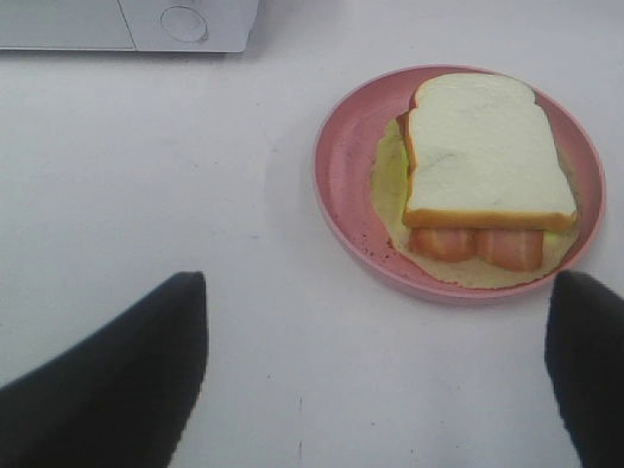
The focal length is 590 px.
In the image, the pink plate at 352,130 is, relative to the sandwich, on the left.
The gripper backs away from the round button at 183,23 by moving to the right.
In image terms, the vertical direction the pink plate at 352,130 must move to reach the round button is up.
